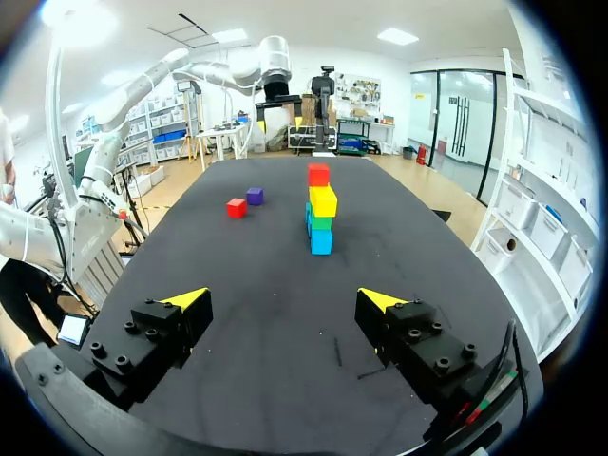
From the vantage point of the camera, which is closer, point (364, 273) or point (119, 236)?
point (364, 273)

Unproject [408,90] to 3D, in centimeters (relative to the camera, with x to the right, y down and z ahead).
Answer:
(296.3, -328.0, 359.7)

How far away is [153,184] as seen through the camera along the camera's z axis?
8.896 ft

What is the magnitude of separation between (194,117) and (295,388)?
4.818 meters

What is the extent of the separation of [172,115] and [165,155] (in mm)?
1012

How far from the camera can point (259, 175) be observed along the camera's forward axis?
0.628 meters

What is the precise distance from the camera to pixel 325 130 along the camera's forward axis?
2510mm

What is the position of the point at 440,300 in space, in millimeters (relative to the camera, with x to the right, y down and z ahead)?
(216, 115, 214)

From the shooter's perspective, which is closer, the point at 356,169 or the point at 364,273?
the point at 364,273

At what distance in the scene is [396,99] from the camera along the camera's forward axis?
3764 mm

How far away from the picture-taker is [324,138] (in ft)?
8.423

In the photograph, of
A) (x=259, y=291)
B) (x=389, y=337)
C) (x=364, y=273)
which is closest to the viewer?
(x=389, y=337)

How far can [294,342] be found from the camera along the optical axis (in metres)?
0.189

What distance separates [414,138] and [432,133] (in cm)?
67.5

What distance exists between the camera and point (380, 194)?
0.511 meters

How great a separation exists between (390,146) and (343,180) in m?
4.681

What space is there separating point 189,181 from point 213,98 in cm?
228.2

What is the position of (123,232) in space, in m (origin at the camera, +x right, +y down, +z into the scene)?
(-1.859, 0.123, 1.649)

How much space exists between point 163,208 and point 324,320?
8.079ft

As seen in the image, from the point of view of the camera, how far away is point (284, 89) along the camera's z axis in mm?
467

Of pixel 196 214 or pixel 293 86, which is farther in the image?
pixel 293 86

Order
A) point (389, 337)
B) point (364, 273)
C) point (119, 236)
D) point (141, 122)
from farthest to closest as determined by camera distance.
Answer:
point (141, 122) > point (119, 236) > point (364, 273) > point (389, 337)

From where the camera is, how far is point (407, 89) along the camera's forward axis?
3590mm
